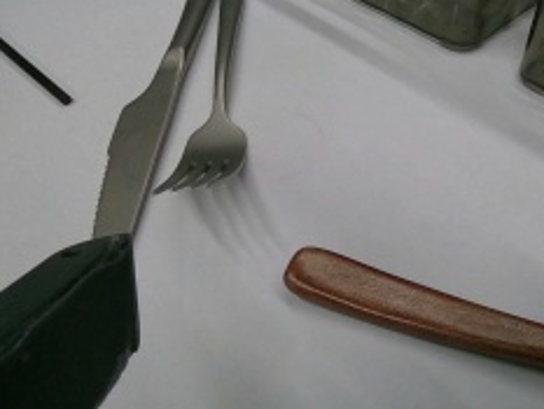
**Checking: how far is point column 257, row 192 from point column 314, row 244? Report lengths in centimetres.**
Roughly 3.0 centimetres in a straight line.

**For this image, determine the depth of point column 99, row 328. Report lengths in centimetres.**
Close to 7.6 centimetres.

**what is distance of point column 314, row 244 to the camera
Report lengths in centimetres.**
That's 16.0 centimetres.

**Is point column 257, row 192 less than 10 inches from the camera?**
Yes

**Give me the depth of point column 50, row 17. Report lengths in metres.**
0.272 metres, roughly.

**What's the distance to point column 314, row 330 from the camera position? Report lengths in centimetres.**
That's 14.1 centimetres.

